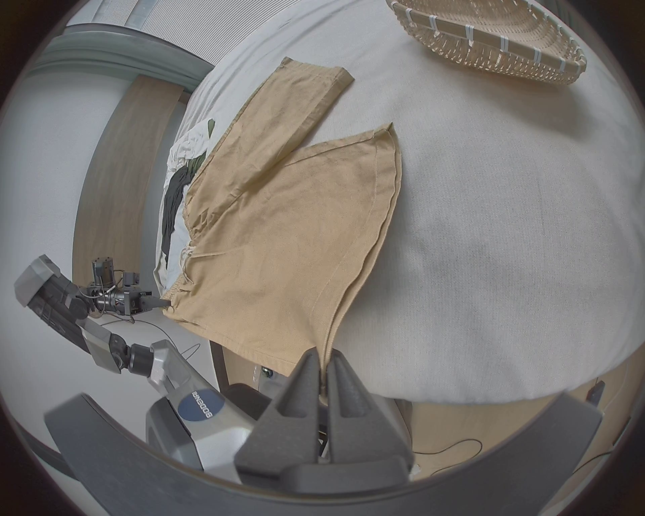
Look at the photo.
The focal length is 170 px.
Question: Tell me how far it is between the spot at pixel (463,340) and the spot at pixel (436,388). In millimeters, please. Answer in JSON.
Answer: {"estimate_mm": 59}

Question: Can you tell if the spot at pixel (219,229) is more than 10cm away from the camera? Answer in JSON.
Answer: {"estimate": true}

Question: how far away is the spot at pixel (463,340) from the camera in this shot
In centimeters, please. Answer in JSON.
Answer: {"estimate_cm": 11.9}

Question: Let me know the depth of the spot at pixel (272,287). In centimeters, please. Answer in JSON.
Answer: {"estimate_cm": 21.7}

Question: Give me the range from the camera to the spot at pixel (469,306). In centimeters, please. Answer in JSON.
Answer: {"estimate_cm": 11.8}

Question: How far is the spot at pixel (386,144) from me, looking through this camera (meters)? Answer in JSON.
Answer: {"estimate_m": 0.154}

